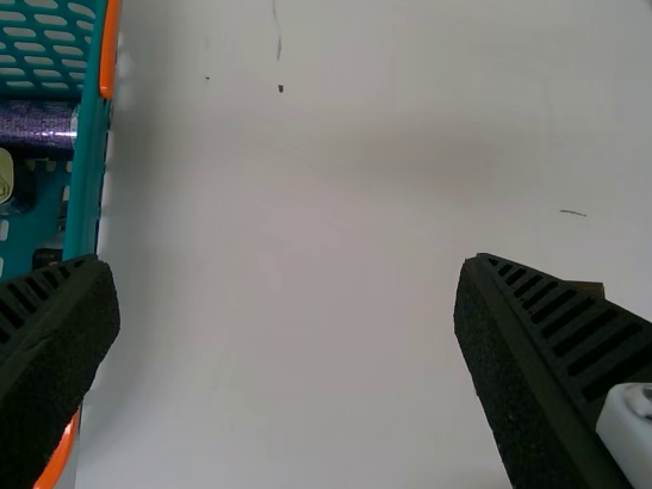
[request] Q: distance between the point at (326, 130) and the point at (626, 276)?
(A) 0.16 m
(B) 0.27 m
[reply] (B) 0.27 m
[request] Give an estimate of the distance between the point at (280, 392) and the point at (608, 204).
(A) 0.31 m
(B) 0.21 m
[reply] (A) 0.31 m
[request] Now find how far the point at (536, 258) is from the point at (54, 369).
(A) 0.91 m
(B) 0.57 m
(C) 0.36 m
(D) 0.23 m
[reply] (C) 0.36 m
